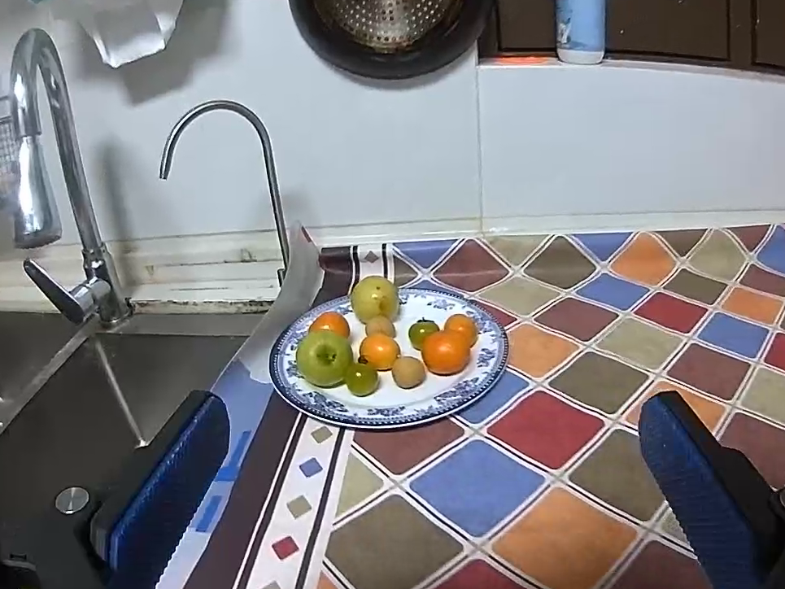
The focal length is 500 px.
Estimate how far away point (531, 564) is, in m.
0.249
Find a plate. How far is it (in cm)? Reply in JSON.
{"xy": [396, 406], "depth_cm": 38.3}
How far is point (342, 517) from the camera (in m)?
0.291
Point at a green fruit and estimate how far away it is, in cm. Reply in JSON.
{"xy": [324, 355], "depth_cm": 40.3}
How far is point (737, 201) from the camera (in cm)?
59.3
